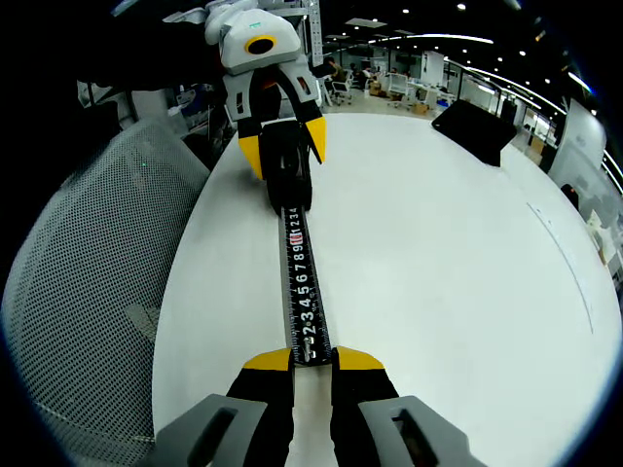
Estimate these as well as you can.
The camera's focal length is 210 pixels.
1. How far are the spot at pixel (321,417) and the spot at pixel (233,257) from each other?
1. 28 cm
2. 15 cm
2. 15 cm
2. I want the one farther from the camera, the spot at pixel (321,417) or the spot at pixel (391,213).
1. the spot at pixel (321,417)
2. the spot at pixel (391,213)
2. the spot at pixel (391,213)
3. How far would I have to move to get from the spot at pixel (311,160) to the spot at pixel (391,213) in a straight line?
1. 22 cm
2. 15 cm
2. 15 cm
4. Do you think the spot at pixel (311,160) or the spot at pixel (421,289) is closer to the camera?
1. the spot at pixel (311,160)
2. the spot at pixel (421,289)
2. the spot at pixel (421,289)
5. Find the distance between the spot at pixel (335,342) and the camera.
1. 2 cm
2. 7 cm
3. 4 cm
4. 13 cm
4. 13 cm
6. Now find how far the spot at pixel (335,342) is from the spot at pixel (421,289).
1. 17 cm
2. 8 cm
2. 8 cm
7. Could you estimate how far the spot at pixel (169,318) is from the camera?
1. 9 cm
2. 22 cm
3. 35 cm
4. 14 cm
4. 14 cm
8. How far into the scene is the spot at pixel (233,257), counting from the camera?
1. 3 cm
2. 10 cm
3. 18 cm
4. 6 cm
3. 18 cm
